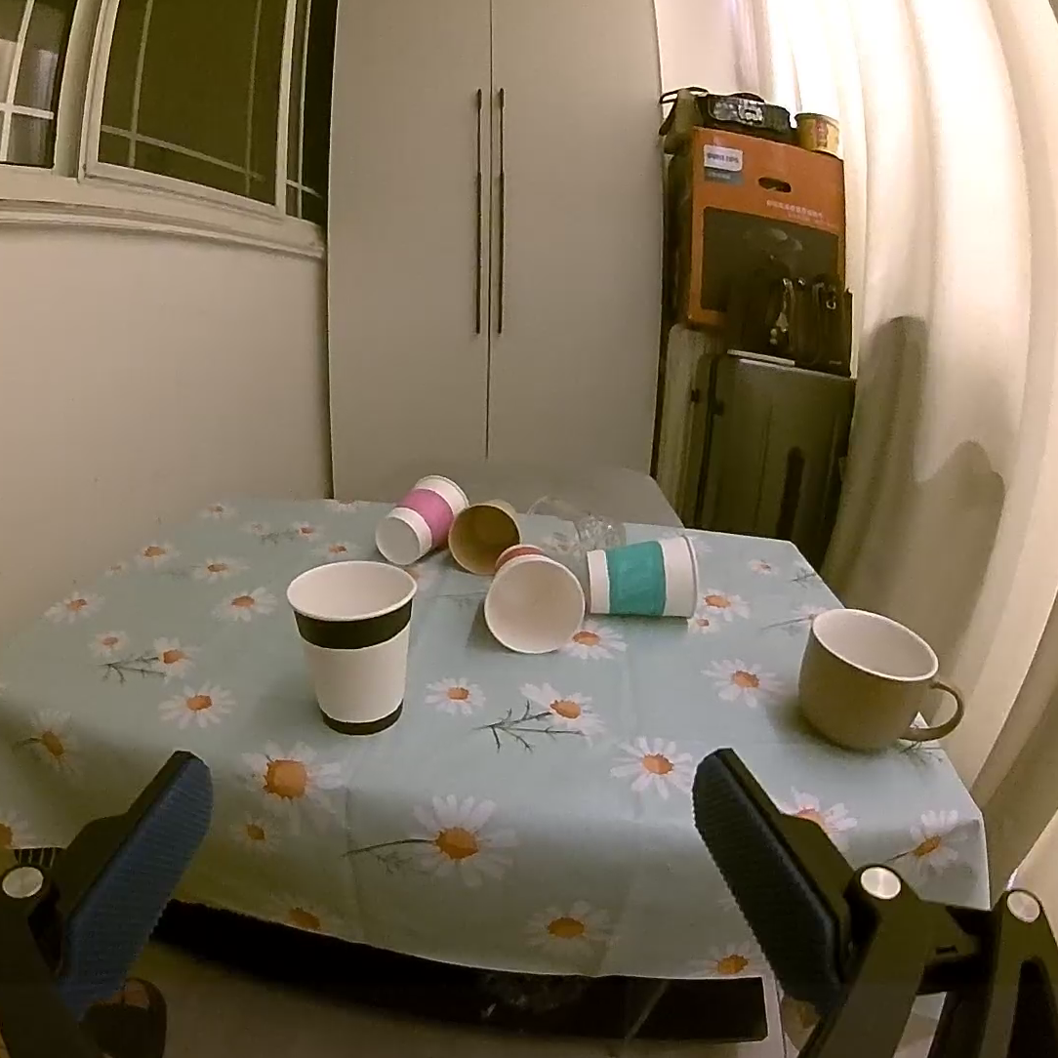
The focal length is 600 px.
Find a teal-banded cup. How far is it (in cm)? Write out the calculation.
Position in the image: (653, 577)
Opposite edges: (642, 543), (642, 615)
Size in pixels = 615 - 543 = 72 px
Real size ≈ 6.0 cm
Distance from the camera = focal length * real size / size in pixels = 600 * 6.0 / 72 = 50.0 cm
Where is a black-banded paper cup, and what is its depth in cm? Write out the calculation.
Position in the image: (349, 608)
Opposite edges: (336, 730), (354, 561)
Size in pixels = sqrt((354 - 336)^2 + (730 - 561)^2) = 170 px
Real size ≈ 10.6 cm
Distance from the camera = focal length * real size / size in pixels = 600 * 10.6 / 170 = 37.4 cm
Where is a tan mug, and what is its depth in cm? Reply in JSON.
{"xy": [865, 678], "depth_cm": 30.1}
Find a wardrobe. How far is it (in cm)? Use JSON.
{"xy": [496, 114], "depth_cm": 133.6}
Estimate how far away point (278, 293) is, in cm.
145.5
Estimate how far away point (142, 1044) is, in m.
0.44
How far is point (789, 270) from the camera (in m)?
1.03
